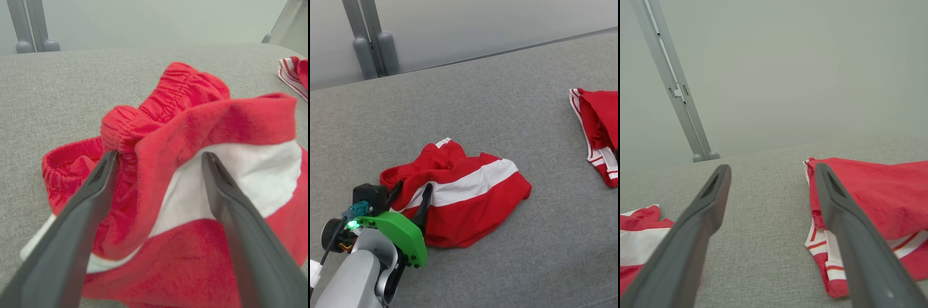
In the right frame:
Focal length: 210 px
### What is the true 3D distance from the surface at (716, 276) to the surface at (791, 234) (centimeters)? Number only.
9.9

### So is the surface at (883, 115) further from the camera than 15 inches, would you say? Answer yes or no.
Yes

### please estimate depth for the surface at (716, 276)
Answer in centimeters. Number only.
23.2

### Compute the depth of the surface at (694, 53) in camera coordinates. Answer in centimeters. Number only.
66.6

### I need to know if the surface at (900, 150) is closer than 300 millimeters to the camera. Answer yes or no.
No

